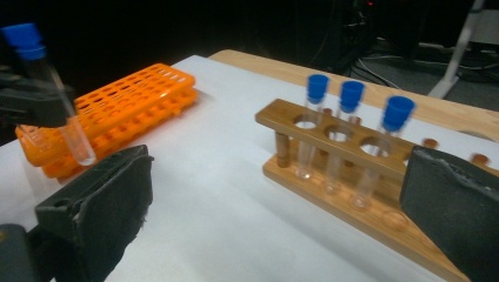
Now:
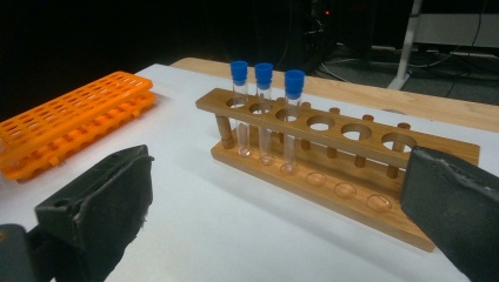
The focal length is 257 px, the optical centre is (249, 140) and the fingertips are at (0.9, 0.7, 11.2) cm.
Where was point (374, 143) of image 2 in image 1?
out of view
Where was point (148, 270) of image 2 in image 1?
out of view
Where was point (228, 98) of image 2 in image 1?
[295, 114]
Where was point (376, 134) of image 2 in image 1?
out of view
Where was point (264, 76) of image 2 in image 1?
[351, 98]
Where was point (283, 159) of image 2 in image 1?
[351, 189]
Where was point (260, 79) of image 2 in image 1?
[346, 100]
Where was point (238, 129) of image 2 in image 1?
[300, 149]
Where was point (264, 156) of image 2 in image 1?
[327, 182]
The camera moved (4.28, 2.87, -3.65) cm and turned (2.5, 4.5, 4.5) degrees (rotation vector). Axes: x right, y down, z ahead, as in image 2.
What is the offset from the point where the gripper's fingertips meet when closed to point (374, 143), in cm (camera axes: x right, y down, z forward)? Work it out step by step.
Same point in image 1: out of view, so can't triangulate
Estimated depth ≈ 18.5 cm
Right of the camera = (x - centre x) × depth / focal length = (374 - 249) × 18.5 / 257 = 9.0 cm
Down from the camera = (y - centre y) × depth / focal length = (143 - 140) × 18.5 / 257 = 0.2 cm
Offset = (right, down, depth) - fingertips = (9.0, 0.2, 18.5) - (0.9, 0.7, 11.2) = (8.1, -0.5, 7.3) cm
Between the fingers? no
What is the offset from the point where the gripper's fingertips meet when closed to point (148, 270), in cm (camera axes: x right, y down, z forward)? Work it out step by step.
Same point in image 1: out of view, so can't triangulate
Estimated depth ≈ 22.5 cm
Right of the camera = (x - centre x) × depth / focal length = (148 - 249) × 22.5 / 257 = -8.8 cm
Down from the camera = (y - centre y) × depth / focal length = (270 - 140) × 22.5 / 257 = 11.4 cm
Offset = (right, down, depth) - fingertips = (-8.8, 11.4, 22.5) - (0.9, 0.7, 11.2) = (-9.7, 10.7, 11.3) cm
Between the fingers? no
